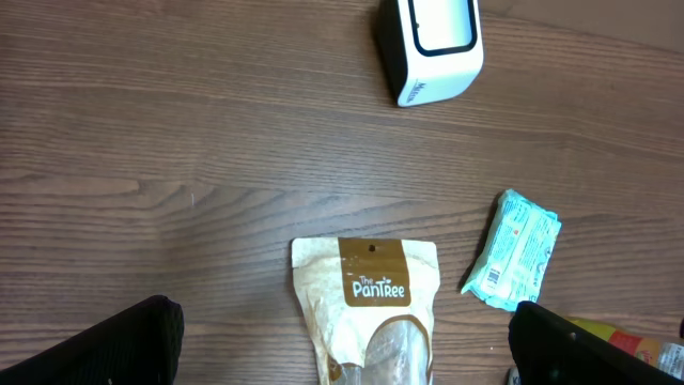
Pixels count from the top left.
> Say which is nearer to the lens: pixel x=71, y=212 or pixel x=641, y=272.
pixel x=71, y=212
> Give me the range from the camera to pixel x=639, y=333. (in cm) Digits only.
41.5
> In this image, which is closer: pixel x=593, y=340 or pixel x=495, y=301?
pixel x=593, y=340
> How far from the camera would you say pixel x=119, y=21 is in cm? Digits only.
33.4
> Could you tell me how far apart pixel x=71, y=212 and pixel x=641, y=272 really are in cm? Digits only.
63.0
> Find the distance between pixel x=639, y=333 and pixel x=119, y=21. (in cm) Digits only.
67.1
